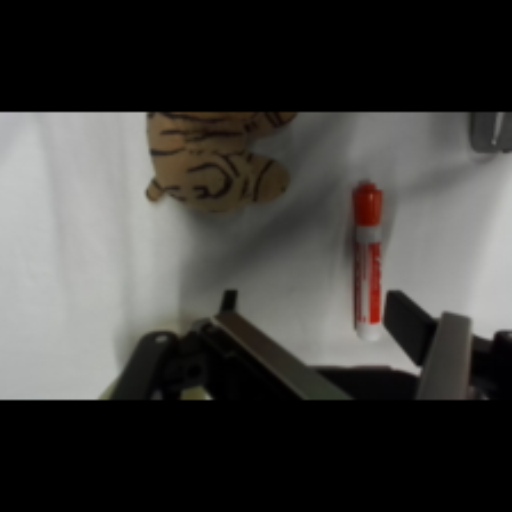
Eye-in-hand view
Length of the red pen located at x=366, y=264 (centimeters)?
Best guess, 12.7 cm.

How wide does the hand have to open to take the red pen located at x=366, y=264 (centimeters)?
That'd be about 1.8 cm.

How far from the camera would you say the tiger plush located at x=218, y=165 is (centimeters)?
Roughly 13.1 cm from the viewpoint.

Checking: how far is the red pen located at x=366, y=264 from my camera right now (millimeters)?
About 212 mm from the camera.

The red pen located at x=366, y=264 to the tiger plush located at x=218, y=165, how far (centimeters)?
The distance is about 13.9 cm.

